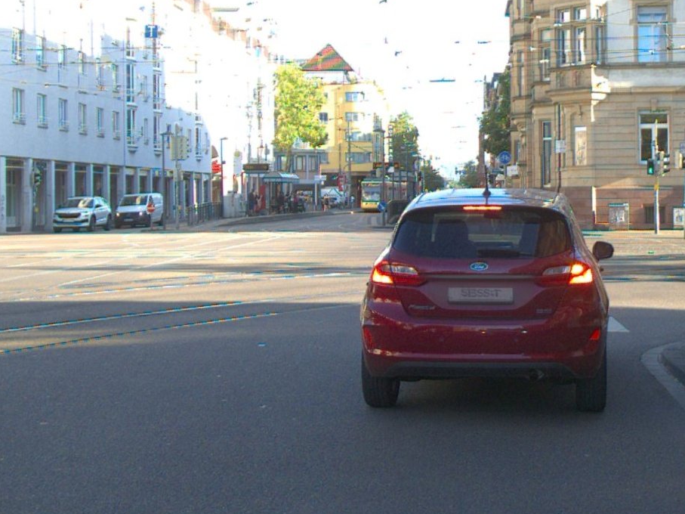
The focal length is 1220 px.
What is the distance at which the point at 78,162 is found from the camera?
69.6m

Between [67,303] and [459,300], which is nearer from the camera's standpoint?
[459,300]

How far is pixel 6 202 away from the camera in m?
59.5

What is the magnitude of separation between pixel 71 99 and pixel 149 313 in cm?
5456

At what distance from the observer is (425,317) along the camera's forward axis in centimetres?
776

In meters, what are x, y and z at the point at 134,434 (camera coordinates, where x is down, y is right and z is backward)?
(1.04, -1.27, -7.84)

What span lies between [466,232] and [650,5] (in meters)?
42.9

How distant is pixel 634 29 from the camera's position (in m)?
48.0

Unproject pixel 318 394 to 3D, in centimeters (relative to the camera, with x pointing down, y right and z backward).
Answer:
(96, -17, -918)

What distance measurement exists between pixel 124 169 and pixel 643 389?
235 ft

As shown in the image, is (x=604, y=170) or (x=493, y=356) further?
(x=604, y=170)

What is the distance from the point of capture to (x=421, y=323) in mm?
7702

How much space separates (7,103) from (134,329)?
4832cm

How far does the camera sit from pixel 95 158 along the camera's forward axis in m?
72.6

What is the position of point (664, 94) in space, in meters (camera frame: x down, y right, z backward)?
(-6.23, 12.95, -47.83)

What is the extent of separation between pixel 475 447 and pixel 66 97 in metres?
62.6

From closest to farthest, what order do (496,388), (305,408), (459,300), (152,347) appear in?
(459,300)
(305,408)
(496,388)
(152,347)

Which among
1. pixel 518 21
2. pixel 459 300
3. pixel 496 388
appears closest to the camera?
pixel 459 300

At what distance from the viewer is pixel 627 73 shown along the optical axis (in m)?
48.1

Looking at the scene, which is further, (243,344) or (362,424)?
(243,344)

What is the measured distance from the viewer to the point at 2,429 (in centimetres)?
813

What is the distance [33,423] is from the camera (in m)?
8.32

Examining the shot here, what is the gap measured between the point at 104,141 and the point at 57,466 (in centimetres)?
6889
